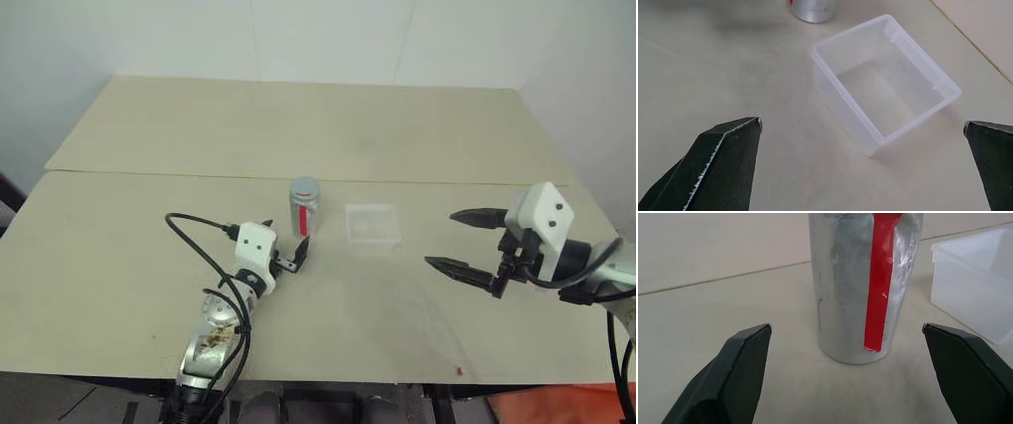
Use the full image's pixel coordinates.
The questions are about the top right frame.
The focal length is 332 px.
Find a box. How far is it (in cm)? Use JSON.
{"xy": [885, 81], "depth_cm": 28.7}
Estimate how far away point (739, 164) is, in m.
0.083
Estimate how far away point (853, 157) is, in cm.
24.3
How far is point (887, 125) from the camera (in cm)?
26.3
